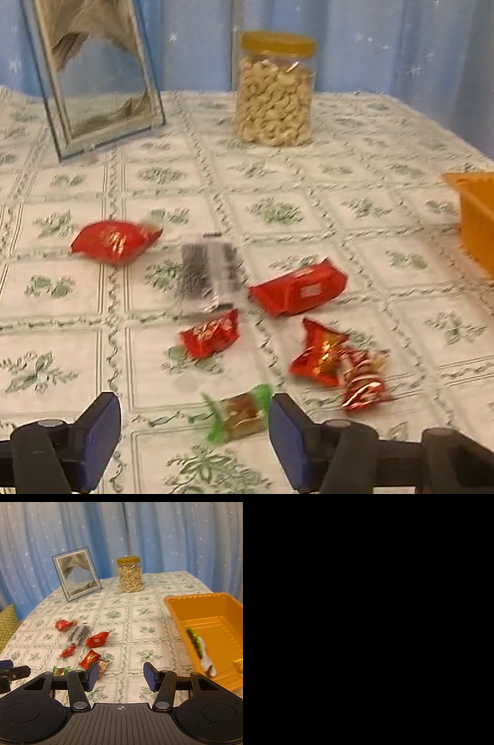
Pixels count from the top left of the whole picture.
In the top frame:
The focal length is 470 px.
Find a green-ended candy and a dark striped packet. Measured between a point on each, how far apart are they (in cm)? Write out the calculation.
Green-ended candy: pixel (237, 414), depth ≈ 24.6 cm
Dark striped packet: pixel (207, 273), depth ≈ 33.0 cm
Difference across the image ≈ 8.0 cm
Depth difference = 33.0 - 24.6 = 8.4 cm
Straight-line distance = sqrt(difference across the image^2 + depth difference^2) = sqrt(8.0^2 + 8.4^2) = 11.6 cm
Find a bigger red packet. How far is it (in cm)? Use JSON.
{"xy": [299, 289], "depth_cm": 31.5}
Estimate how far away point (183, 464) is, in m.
0.23
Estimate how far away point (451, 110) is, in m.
0.94
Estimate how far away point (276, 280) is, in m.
0.33
